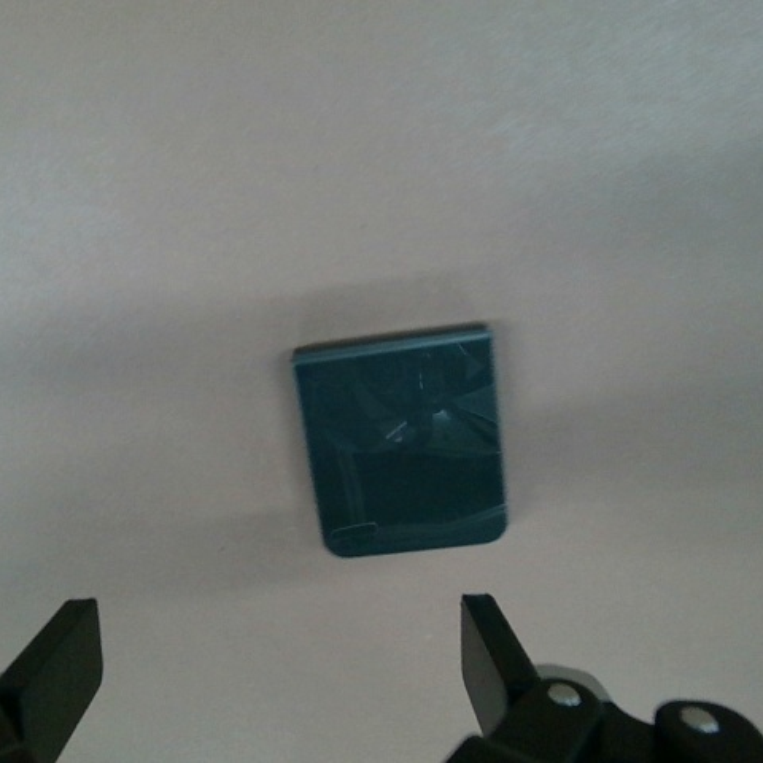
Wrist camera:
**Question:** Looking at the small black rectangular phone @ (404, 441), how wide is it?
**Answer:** My estimate is 6.8cm.

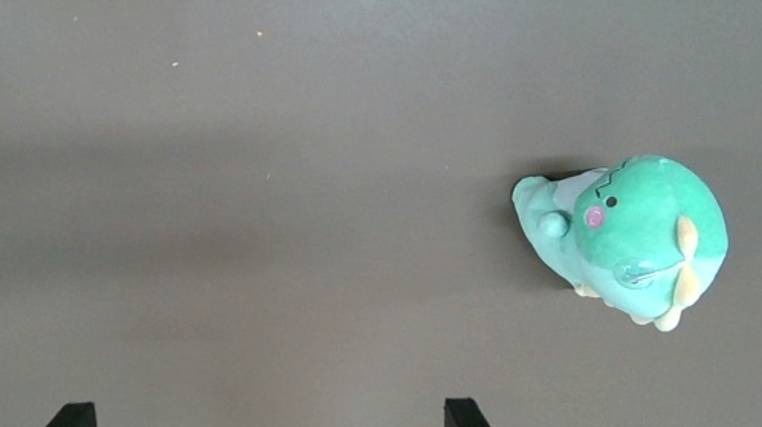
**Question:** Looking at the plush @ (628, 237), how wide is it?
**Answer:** My estimate is 18.6cm.

